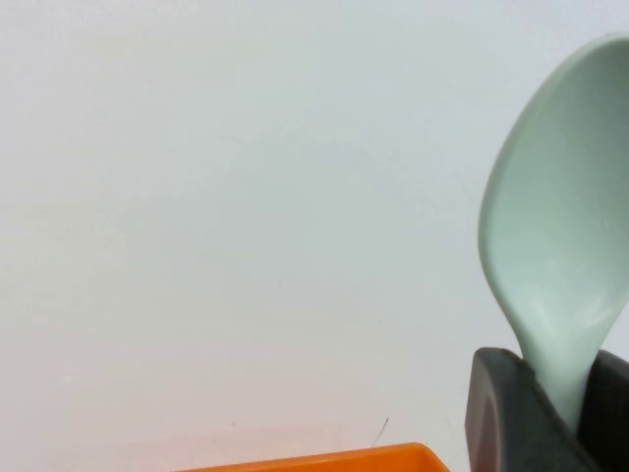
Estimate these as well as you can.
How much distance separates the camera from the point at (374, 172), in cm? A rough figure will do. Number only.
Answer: 38
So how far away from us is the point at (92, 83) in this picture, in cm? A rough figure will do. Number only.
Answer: 31
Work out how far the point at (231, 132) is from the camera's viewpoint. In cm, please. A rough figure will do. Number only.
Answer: 34
